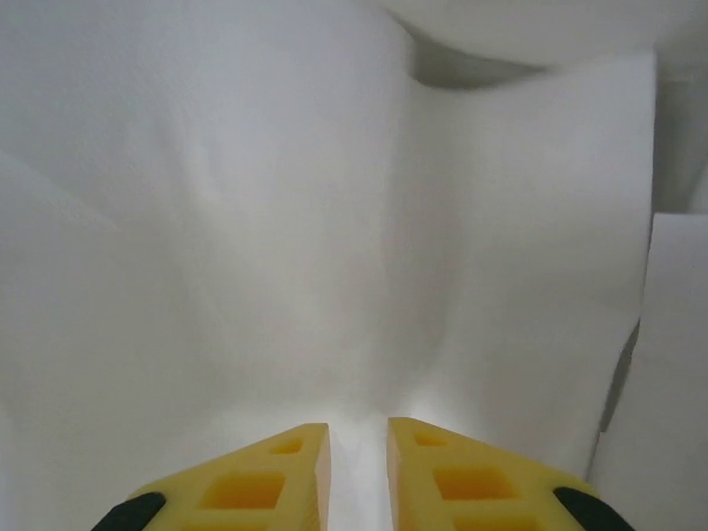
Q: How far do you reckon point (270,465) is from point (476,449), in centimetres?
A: 3.3 centimetres
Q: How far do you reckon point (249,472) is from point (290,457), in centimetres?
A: 0.7 centimetres
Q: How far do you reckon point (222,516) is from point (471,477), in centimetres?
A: 3.7 centimetres
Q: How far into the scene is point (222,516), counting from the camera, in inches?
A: 2.3 inches
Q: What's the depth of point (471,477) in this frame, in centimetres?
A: 7.1 centimetres
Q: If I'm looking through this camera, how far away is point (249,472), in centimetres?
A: 7.1 centimetres
